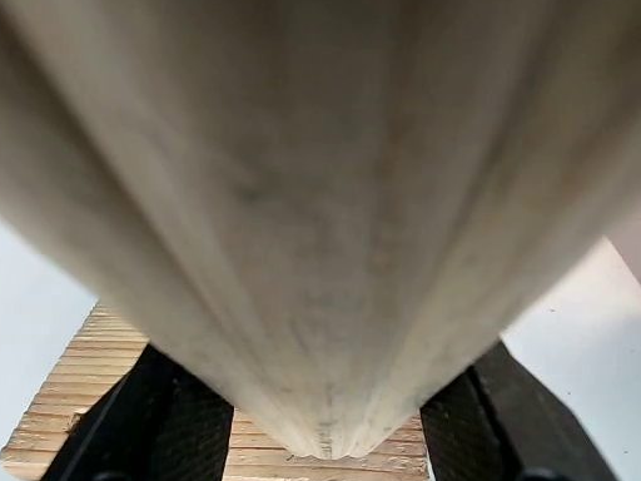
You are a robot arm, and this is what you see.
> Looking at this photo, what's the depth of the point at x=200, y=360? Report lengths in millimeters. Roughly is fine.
63mm.
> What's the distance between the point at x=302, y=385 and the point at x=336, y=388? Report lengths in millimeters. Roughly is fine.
6mm.
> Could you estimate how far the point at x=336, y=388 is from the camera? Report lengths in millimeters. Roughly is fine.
65mm.
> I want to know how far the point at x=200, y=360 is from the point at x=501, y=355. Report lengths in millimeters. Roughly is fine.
52mm.
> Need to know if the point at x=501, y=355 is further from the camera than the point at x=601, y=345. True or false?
False.
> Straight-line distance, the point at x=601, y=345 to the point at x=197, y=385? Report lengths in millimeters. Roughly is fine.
283mm.
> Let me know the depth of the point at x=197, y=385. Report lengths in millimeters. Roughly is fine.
65mm.
